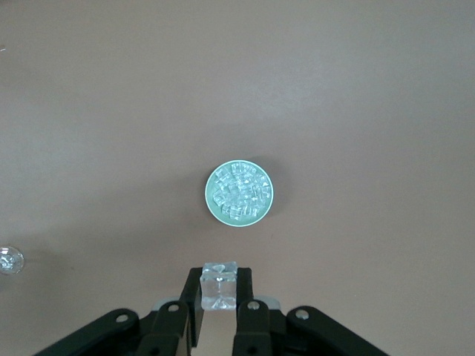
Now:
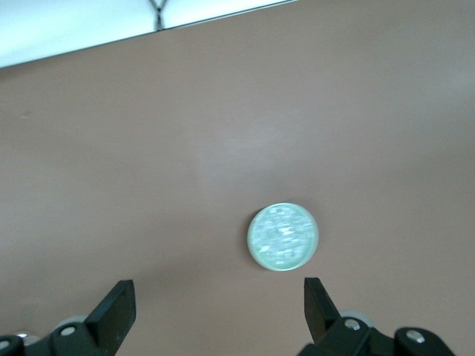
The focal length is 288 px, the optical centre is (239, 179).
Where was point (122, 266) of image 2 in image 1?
[90, 205]
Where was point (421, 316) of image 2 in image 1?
[379, 286]
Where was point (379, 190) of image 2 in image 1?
[353, 157]
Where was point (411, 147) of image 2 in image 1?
[398, 113]
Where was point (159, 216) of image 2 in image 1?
[125, 162]
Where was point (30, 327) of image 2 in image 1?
[15, 247]
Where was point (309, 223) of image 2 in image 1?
[267, 183]
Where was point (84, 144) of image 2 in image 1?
[55, 85]
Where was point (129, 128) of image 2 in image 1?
[97, 72]
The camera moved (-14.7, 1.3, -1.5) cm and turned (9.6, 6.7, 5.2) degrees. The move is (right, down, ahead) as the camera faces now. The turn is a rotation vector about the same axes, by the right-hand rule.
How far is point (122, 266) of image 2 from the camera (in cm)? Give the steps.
Same point in image 1: (90, 205)
Lens distortion: small
With the camera's turn undone = (90, 205) rotated by (-9.6, -6.7, -5.2) degrees = (44, 275)
Disparity in x = 44 - 122 = -78 px
Pixels from centre = 44 - 239 = -195 px
Depth = (focal length * move right - pixels from centre * move ahead) / disparity = (288 * (-14.7) - (-195) * (-1.5)) / (-78) = (-4233.6 - 292.5) / (-78) = -4526.1 / (-78) = 58.0 cm
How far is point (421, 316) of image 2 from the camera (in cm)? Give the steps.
Same point in image 1: (379, 286)
Lens distortion: small
With the camera's turn undone = (379, 286) rotated by (-9.6, -6.7, -5.2) degrees = (359, 325)
Disparity in x = 359 - 421 = -62 px
Pixels from centre = 359 - 239 = 120 px
Depth = (focal length * move right - pixels from centre * move ahead) / disparity = (288 * (-14.7) - 120 * (-1.5)) / (-62) = (-4233.6 - (-180)) / (-62) = -4053.6 / (-62) = 65.4 cm
